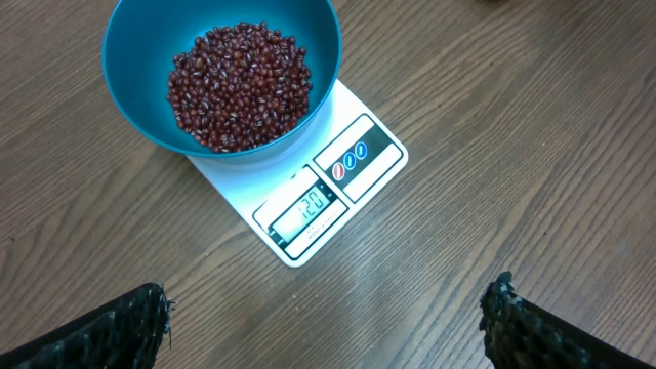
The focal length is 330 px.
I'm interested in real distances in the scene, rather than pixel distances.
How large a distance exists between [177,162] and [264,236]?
0.12m

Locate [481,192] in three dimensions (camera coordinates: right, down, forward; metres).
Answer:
(0.148, 0.006, 0.322)

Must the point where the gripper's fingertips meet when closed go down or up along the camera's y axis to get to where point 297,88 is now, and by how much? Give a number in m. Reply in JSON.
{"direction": "up", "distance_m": 0.117}

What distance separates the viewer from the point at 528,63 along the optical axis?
1.161 feet

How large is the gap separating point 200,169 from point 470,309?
10.79 inches

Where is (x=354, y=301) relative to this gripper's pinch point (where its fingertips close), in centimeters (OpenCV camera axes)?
(2.3, 7.0, 20.2)

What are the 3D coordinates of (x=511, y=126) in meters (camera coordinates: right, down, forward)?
(0.187, -0.060, 0.338)

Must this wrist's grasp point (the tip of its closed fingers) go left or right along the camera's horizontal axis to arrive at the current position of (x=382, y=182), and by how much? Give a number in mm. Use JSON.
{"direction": "right", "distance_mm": 50}

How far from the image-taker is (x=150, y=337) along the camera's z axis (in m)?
0.09

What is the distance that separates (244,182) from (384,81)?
17.6 centimetres

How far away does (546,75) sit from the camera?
0.35 meters

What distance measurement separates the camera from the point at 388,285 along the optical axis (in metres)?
0.30

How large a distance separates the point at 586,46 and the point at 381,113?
0.24 metres

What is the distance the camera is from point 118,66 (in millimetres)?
236

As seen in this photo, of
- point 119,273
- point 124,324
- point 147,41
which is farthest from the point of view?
point 119,273

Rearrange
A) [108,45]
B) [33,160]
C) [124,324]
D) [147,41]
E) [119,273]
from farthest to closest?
1. [33,160]
2. [119,273]
3. [147,41]
4. [108,45]
5. [124,324]

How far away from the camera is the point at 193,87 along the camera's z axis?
0.28m

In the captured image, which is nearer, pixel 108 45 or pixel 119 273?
pixel 108 45

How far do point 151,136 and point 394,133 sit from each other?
0.707 feet

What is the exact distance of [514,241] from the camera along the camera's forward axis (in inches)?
12.31

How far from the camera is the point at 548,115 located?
1.119ft

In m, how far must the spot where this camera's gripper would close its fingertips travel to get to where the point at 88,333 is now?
0.06

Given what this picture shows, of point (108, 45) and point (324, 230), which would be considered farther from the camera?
point (324, 230)

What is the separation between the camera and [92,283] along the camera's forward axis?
29.4 cm

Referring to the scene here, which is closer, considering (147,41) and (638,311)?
(147,41)

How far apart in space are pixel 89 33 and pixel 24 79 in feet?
0.26

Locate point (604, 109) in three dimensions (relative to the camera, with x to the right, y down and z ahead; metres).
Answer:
(0.288, -0.080, 0.345)
